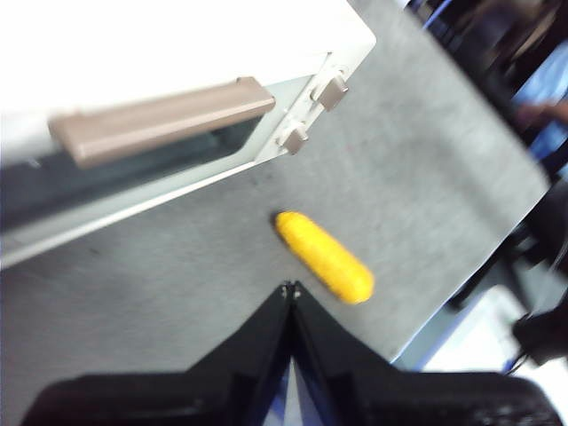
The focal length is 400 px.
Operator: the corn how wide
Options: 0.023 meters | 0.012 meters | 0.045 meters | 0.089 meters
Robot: 0.045 meters
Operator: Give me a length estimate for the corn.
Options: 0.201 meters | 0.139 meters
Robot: 0.139 meters
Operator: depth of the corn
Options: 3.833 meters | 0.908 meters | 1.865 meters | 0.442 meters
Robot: 0.442 meters
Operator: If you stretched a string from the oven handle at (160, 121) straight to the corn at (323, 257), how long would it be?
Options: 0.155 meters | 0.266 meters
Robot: 0.266 meters
